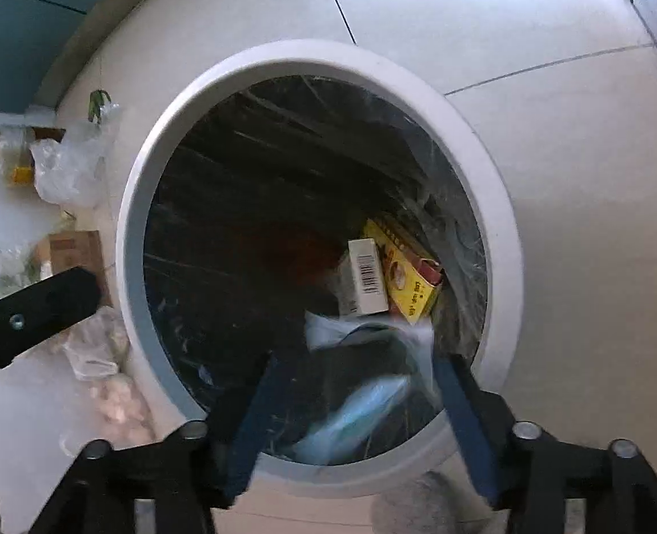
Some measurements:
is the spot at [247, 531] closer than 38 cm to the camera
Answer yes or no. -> no
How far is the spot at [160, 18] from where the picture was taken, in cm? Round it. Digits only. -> 48
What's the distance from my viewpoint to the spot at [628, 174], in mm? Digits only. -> 231
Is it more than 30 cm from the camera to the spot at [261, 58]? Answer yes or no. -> no
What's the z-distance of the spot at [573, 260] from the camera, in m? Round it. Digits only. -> 0.27
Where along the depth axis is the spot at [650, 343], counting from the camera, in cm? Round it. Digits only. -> 24
